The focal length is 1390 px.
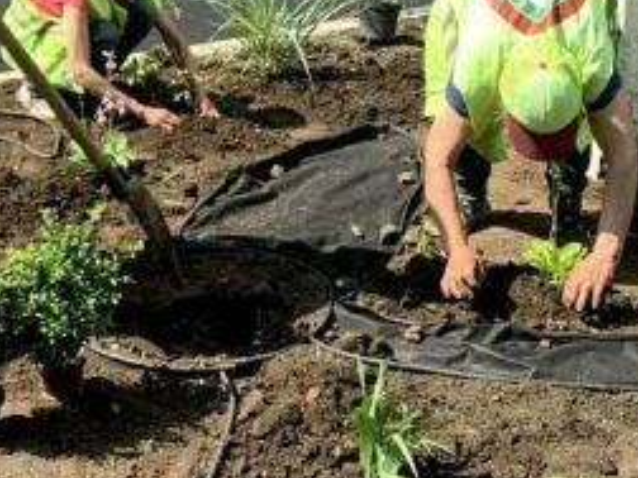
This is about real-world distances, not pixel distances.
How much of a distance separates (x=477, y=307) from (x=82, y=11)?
2.01m

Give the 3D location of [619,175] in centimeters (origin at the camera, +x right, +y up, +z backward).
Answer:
(79, 17, -379)

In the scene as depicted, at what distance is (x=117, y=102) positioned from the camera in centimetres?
509

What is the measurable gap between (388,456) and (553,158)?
0.93 m

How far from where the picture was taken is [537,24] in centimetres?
363

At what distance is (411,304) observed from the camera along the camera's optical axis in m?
3.96

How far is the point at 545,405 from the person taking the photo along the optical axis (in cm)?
351

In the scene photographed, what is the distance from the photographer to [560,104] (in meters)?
3.44

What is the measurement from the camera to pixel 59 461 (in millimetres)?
3265

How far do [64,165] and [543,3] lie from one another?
1.96m

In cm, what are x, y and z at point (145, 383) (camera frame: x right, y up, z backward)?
(-45, -37, -357)

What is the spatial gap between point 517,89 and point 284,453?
107 cm

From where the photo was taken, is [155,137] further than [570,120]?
Yes

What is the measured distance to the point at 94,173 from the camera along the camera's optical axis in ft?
15.8

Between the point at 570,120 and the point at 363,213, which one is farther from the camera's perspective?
the point at 363,213

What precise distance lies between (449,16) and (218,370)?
1.27 metres

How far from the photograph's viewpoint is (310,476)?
3155 mm

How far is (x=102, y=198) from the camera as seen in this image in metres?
4.68

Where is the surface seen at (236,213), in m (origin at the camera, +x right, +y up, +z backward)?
(-0.28, 0.09, -4.62)

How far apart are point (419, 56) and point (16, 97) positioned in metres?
1.79
